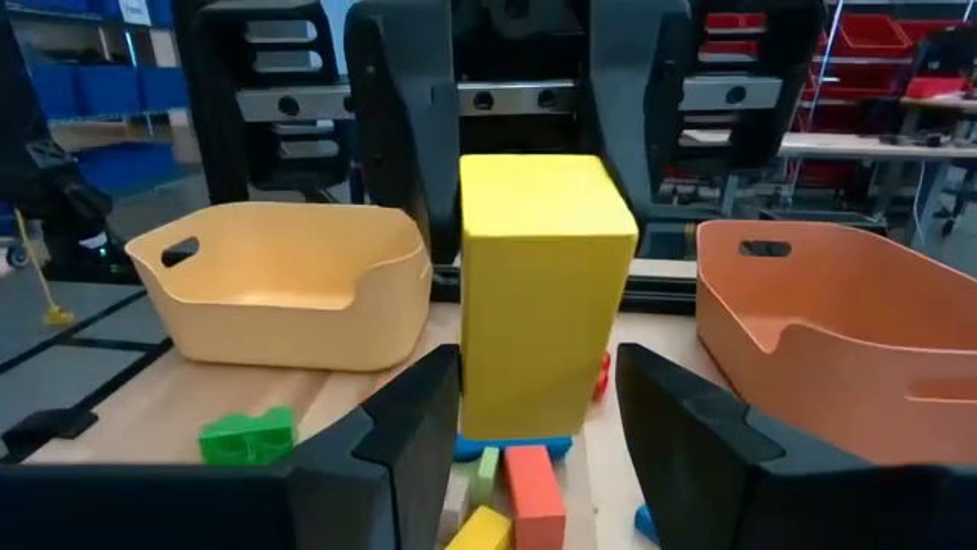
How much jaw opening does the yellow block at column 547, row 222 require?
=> Somewhere near 2.9 centimeters.
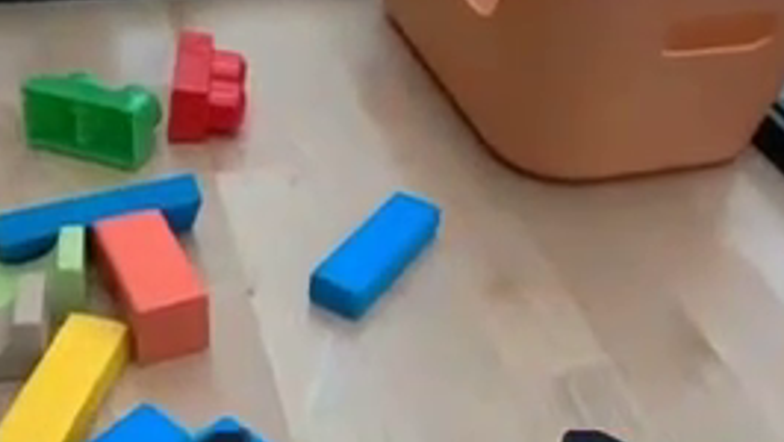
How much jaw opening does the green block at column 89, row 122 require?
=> Somewhere near 3.7 centimeters.
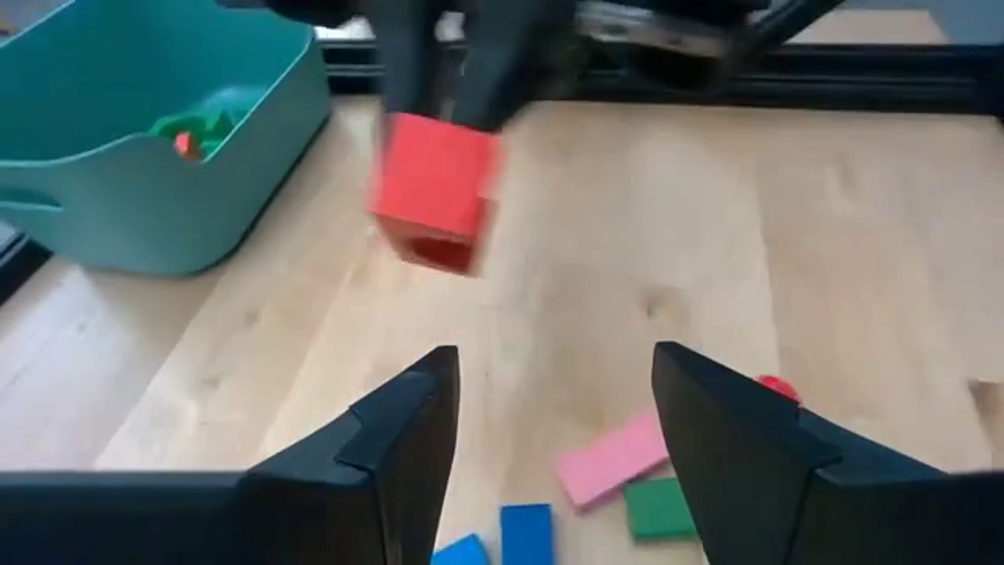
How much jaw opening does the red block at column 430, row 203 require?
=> Somewhere near 3.0 centimeters.
